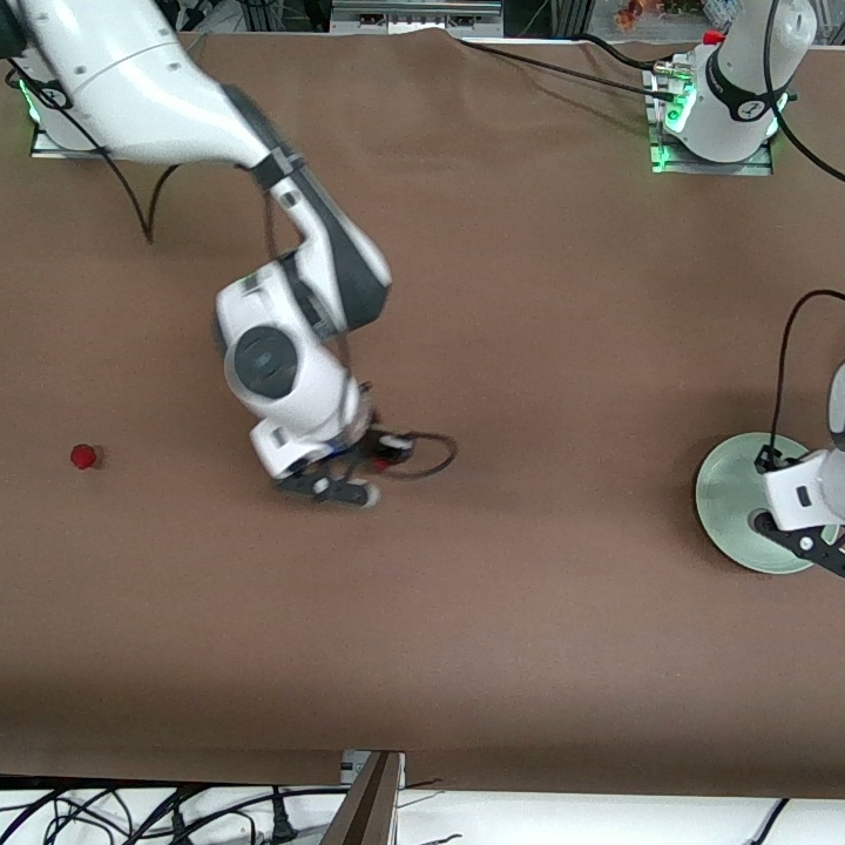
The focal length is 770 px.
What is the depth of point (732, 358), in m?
1.14
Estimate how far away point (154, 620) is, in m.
1.02
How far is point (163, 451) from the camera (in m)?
1.10
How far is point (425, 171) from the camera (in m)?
1.23
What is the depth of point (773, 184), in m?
1.23
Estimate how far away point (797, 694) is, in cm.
99.1
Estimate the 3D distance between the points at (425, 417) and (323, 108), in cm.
56.3
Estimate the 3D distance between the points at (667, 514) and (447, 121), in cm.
71.4
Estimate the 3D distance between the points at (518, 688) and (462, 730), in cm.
8.9
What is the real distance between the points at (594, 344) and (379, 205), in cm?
40.1
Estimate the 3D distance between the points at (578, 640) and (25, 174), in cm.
111.5
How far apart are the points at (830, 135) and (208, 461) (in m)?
1.13
